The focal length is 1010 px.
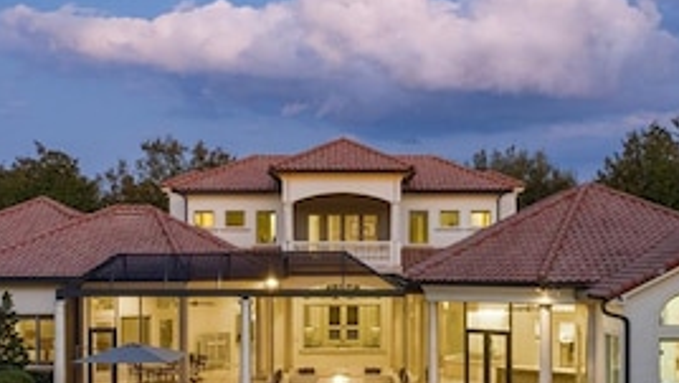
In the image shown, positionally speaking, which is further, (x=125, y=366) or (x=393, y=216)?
(x=393, y=216)

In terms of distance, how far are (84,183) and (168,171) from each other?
1315 cm

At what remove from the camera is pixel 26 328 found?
29.2m

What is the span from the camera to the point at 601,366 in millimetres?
24598

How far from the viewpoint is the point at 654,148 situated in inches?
2029

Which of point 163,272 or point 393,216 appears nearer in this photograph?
point 163,272

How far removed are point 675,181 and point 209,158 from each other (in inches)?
1217

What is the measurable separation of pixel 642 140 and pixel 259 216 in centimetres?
2409

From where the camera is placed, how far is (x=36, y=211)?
35.5 meters

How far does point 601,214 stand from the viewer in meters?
29.1

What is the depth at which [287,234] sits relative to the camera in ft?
122

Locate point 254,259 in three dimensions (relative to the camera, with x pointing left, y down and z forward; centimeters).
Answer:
(248, 201, 2942)

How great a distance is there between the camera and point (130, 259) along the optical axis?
29.2m

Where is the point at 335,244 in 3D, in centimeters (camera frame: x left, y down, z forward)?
(14, 196, 3677)

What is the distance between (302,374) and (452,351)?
5.06m

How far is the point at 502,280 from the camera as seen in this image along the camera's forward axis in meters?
26.1

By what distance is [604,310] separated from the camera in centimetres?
2354

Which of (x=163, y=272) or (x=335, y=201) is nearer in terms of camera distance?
(x=163, y=272)

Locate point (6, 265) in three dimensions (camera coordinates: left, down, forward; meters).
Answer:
(9.76, 2.17, 29.53)

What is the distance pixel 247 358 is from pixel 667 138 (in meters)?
33.6

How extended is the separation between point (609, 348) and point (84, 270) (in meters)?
14.9
